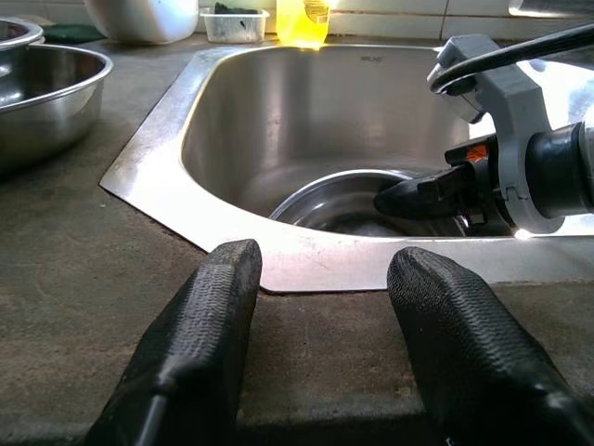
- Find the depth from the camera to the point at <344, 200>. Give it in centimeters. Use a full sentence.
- Along the camera's viewing axis, the point at <344, 200> is 32.1 cm out.
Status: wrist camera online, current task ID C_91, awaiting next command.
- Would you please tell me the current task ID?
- The current task ID is C_91.
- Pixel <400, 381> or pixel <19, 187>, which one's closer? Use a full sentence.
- In the depth comparison of pixel <19, 187> and pixel <400, 381>, the closer one is pixel <400, 381>.
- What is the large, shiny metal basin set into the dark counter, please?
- It is a stainless steel kitchen sink.
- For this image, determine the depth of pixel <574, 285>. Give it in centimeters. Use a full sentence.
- From the viewpoint of this photo, pixel <574, 285> is 11.9 cm away.
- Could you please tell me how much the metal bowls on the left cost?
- Sorry, the photo can't show that.
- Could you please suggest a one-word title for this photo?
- Sink
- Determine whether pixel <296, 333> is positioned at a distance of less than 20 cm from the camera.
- yes
